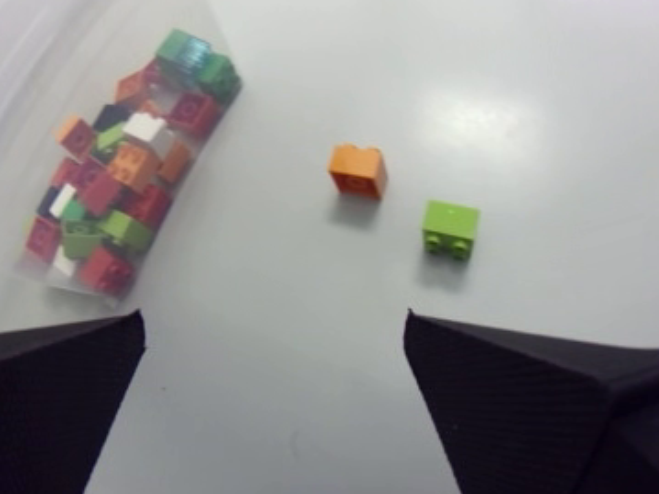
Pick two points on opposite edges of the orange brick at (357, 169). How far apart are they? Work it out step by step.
Actual size: about 3.5 cm
Endpoints: (331, 164), (385, 176)
Apparent size = sqrt((385 - 331)^2 + (176 - 164)^2) = 55 px
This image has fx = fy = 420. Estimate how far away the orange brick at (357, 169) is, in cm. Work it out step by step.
Depth = focal length * actual size / apparent size = 420 * 3.5 / 55 = 26.7 cm
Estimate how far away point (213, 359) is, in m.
0.27
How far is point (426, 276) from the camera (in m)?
0.24
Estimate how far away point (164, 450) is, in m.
0.26
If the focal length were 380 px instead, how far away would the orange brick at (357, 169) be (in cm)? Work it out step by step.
Depth = focal length * actual size / apparent size = 380 * 3.5 / 55 = 24.2 cm
